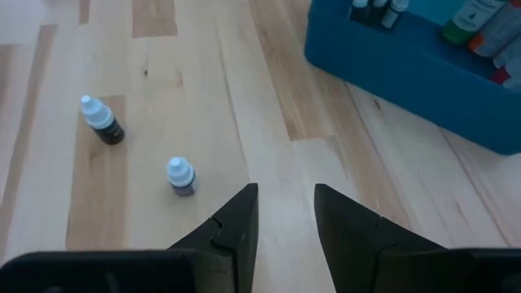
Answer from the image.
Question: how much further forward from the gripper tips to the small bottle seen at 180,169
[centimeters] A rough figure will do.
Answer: 6 centimeters

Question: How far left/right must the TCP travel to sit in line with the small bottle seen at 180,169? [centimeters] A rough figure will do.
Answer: 6 centimeters left

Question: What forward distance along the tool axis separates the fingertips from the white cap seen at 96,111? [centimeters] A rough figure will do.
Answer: 9 centimeters

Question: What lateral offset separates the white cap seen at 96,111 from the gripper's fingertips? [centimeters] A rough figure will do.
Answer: 13 centimeters left

